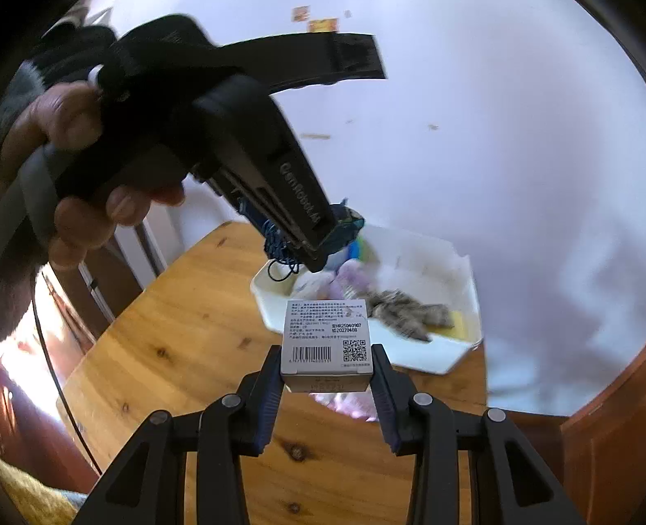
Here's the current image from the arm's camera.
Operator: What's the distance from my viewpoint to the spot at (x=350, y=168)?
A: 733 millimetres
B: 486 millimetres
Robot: B
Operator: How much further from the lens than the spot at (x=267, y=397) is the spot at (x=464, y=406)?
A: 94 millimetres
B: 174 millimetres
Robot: B
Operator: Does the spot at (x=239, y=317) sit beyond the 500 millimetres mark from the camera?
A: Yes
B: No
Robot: B
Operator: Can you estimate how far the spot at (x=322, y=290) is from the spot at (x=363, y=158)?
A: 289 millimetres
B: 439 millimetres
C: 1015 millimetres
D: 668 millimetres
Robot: A
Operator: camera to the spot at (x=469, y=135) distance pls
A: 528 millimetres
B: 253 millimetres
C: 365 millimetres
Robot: C
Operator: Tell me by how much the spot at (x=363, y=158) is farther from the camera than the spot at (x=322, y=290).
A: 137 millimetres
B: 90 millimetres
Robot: A
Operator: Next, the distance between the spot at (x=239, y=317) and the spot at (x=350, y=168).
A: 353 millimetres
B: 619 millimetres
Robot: A
